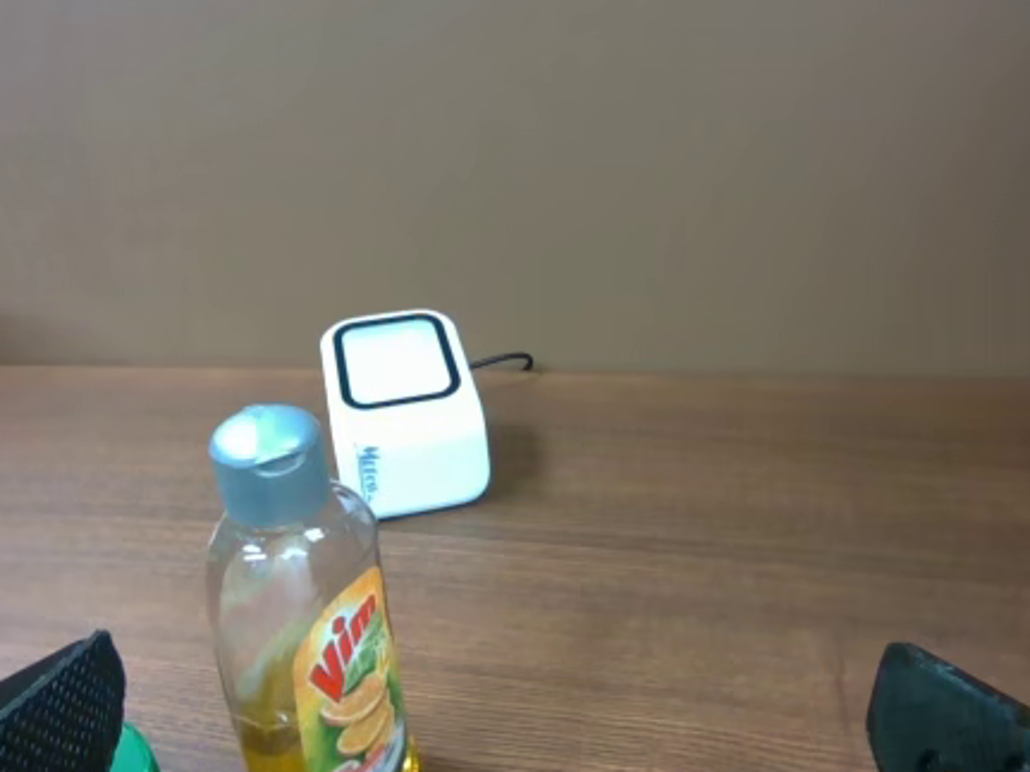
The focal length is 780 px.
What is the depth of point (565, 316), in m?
0.621
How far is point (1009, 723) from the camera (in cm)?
7.1
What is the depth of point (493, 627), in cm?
37.5
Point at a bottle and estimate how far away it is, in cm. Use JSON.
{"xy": [295, 565], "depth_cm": 22.9}
